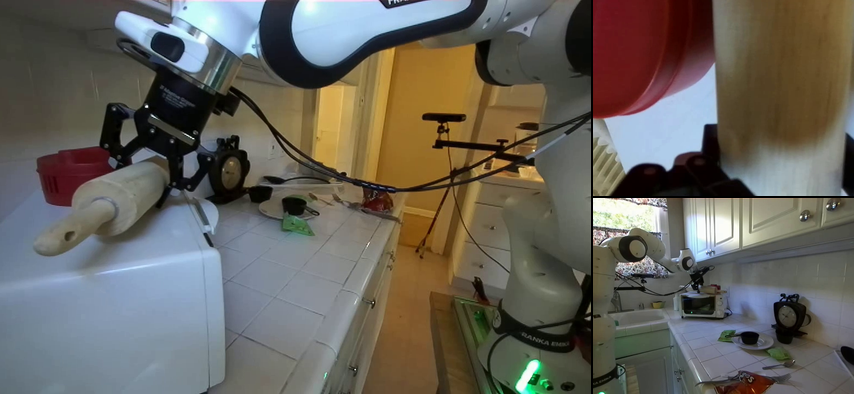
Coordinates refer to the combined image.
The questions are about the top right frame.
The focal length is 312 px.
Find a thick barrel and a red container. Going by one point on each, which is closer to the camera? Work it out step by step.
Thick barrel: at (781, 53), depth ~ 10.9 cm
Red container: at (603, 33), depth ~ 15.1 cm
Comparison: 10.9 < 15.1
Closer to the camera: thick barrel
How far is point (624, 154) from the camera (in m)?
0.260
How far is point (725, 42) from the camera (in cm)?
11.8
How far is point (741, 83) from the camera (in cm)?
11.8
